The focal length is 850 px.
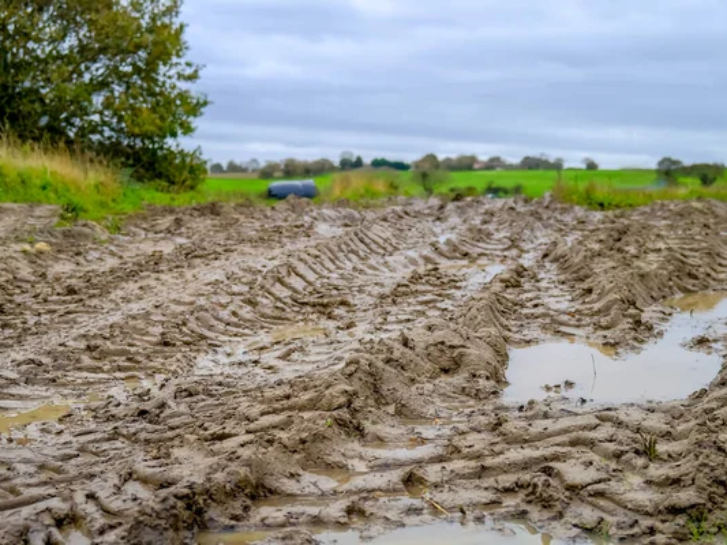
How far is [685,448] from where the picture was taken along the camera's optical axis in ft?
13.9

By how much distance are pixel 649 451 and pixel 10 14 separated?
18.6 m

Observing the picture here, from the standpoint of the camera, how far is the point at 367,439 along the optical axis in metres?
4.66

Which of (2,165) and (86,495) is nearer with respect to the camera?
(86,495)

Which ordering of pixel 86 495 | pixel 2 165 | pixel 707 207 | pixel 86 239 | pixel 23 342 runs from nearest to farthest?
pixel 86 495, pixel 23 342, pixel 86 239, pixel 2 165, pixel 707 207

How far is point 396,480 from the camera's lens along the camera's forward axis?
4143mm

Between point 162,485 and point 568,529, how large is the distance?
1850 mm

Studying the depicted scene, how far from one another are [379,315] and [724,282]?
5107 mm

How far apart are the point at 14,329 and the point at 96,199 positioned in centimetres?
882

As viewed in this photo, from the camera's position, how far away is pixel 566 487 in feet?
13.2

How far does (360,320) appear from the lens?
7.80 metres

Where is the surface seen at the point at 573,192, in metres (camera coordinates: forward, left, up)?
(23.40, -5.82, 2.21)

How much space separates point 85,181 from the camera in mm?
16493

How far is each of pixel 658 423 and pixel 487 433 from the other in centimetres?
97

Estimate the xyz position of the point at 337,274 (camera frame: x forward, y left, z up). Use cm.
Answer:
(1031, 32, -2)

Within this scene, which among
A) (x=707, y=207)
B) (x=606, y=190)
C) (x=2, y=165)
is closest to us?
(x=2, y=165)

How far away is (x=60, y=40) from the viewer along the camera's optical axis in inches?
784

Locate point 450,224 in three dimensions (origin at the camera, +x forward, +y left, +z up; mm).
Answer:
(16551, -1708, 947)

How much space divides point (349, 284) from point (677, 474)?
6.05 m

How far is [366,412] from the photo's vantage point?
493 cm

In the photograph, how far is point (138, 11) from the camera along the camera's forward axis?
69.4ft

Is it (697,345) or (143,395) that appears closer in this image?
(143,395)
